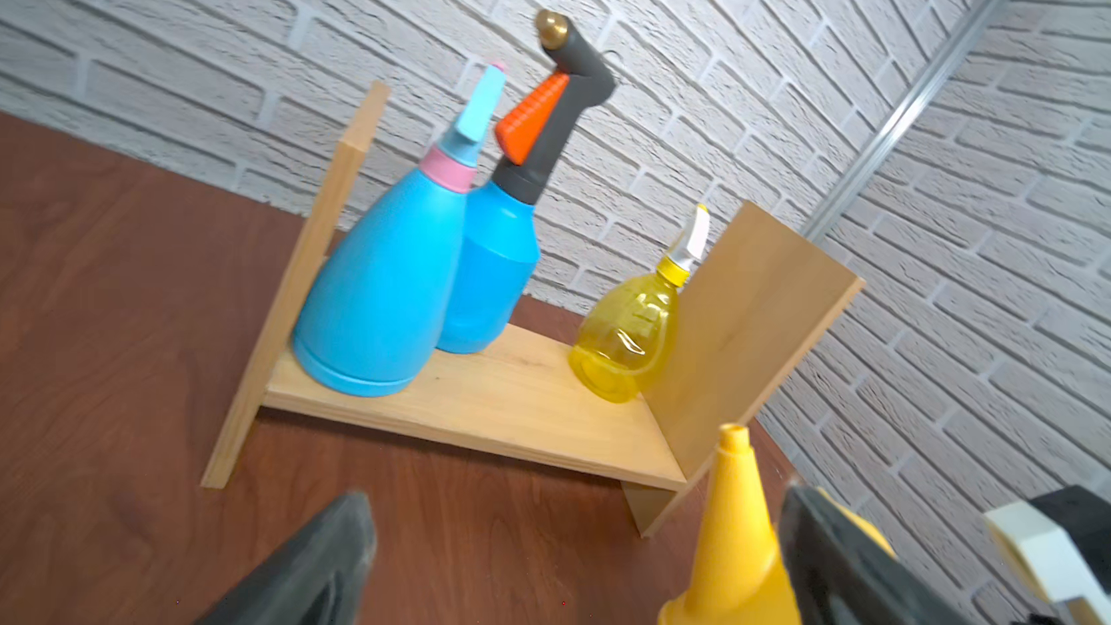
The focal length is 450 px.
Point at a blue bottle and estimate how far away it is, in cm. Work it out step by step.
Location: (502, 249)
Edges: (461, 352), (581, 36)
Apparent size = √((581 − 461)² + (352 − 36)²) = 338 px
True size ≈ 23.7 cm
Distance from the camera = focal length × true size ÷ apparent size = 450 × 23.7 ÷ 338 = 31.6 cm
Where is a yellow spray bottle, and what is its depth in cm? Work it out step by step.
Location: (622, 349)
Edges: (590, 389), (709, 227)
Apparent size = √((709 − 590)² + (389 − 227)²) = 201 px
True size ≈ 18.4 cm
Distance from the camera = focal length × true size ÷ apparent size = 450 × 18.4 ÷ 201 = 41.2 cm
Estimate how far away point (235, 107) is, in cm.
50.3
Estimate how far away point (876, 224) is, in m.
0.827
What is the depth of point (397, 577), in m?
0.284
